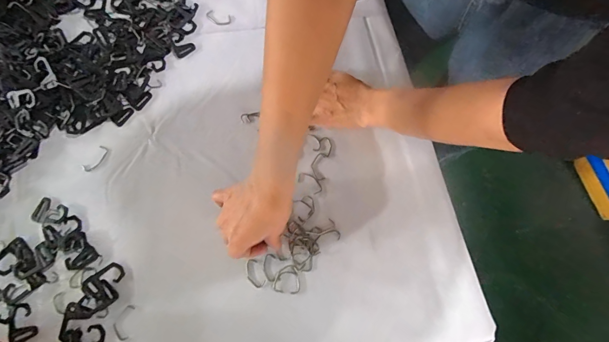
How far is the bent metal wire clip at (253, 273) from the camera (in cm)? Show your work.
Edges: (248, 259), (260, 288)
True size ≈ 3.7 cm
Apparent size = √((260 - 248)² + (288 - 259)²) = 31 px
Focal length ≈ 340 px
Depth = focal length × true size / apparent size = 340 × 3.7 / 31 = 40.6 cm
